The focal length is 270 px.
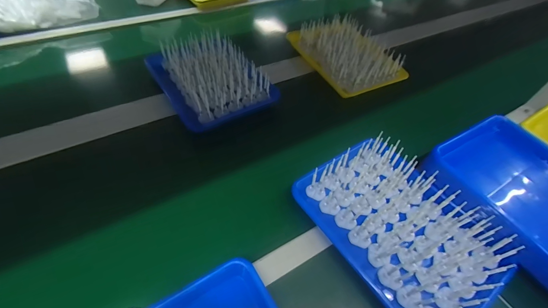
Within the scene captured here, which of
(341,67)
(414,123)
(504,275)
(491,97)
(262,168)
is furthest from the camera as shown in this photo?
(414,123)

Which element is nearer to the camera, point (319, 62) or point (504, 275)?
point (504, 275)

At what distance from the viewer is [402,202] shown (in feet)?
1.64

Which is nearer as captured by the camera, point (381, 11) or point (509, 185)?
point (509, 185)

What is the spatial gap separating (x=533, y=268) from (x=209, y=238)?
2.367ft

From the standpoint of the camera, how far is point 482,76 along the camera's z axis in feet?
3.52

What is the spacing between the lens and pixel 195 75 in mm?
655

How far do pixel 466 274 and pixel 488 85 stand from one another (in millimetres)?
897

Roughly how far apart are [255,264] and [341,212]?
0.18 m

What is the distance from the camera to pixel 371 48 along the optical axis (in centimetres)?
77.1

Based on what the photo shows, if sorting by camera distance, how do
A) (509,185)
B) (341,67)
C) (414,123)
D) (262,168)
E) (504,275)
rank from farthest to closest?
(414,123) → (262,168) → (341,67) → (509,185) → (504,275)

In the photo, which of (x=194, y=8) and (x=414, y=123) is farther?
(x=414, y=123)

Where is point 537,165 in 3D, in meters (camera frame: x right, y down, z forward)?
(0.542, 0.025, 0.552)

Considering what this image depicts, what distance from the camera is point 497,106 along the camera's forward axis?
0.94 m

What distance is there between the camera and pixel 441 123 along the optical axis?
1.36 m

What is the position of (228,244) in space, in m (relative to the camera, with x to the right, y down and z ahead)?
(-0.141, 0.276, 0.809)

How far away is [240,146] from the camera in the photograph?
81.0 cm

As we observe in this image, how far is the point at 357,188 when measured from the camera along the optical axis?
0.53 metres

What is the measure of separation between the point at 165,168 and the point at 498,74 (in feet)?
3.84

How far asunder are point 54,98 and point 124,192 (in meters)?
2.15

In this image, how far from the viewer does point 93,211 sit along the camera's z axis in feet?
2.25

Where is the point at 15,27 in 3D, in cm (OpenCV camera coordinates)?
(-76.1, -37.2, 77.9)

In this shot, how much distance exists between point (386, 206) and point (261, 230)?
0.43 meters
